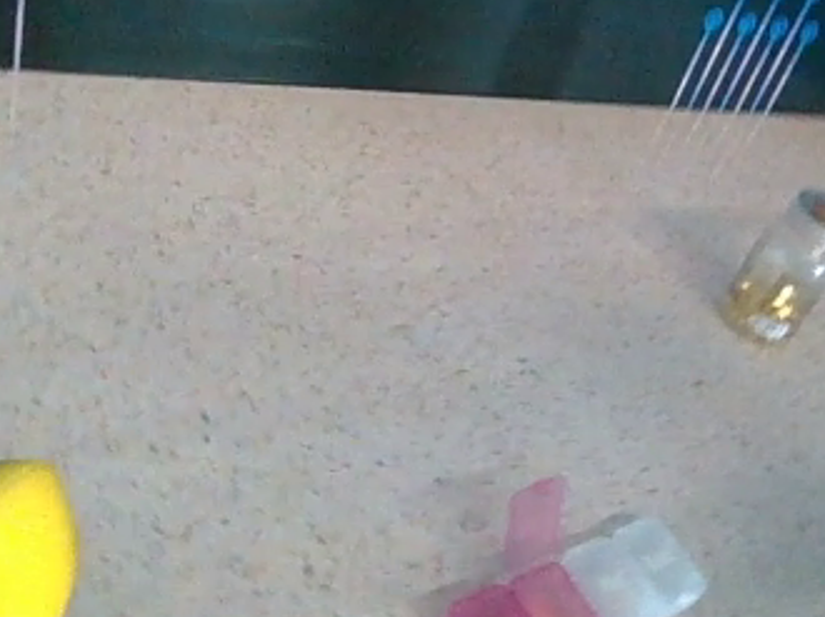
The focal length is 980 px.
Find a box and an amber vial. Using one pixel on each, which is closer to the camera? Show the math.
Box: at (571, 603), depth ≈ 38.8 cm
Amber vial: at (786, 271), depth ≈ 57.8 cm
Compare the depths: 38.8 < 57.8
Closer to the camera: box
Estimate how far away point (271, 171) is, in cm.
58.0
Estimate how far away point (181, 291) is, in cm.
47.9
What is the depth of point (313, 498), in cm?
41.2
